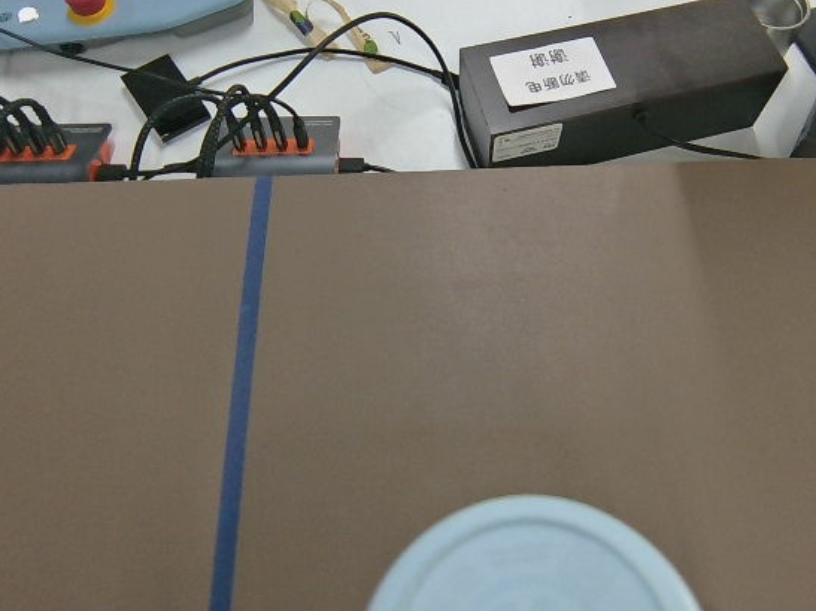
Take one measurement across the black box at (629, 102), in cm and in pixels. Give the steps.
Physical size ≈ 10.0 cm
Edge pixels: (613, 19), (639, 152)
Size in the image = √((639 − 613)² + (152 − 19)²) = 136 px
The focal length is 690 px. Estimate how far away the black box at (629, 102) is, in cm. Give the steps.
Depth = focal length × physical size ÷ size in the image = 690 × 10.0 ÷ 136 = 50.7 cm
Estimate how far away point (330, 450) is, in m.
0.34
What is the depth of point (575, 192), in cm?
40.8
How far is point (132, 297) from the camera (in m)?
0.37
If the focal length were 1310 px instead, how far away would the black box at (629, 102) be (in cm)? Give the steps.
Depth = focal length × physical size ÷ size in the image = 1310 × 10.0 ÷ 136 = 96.3 cm
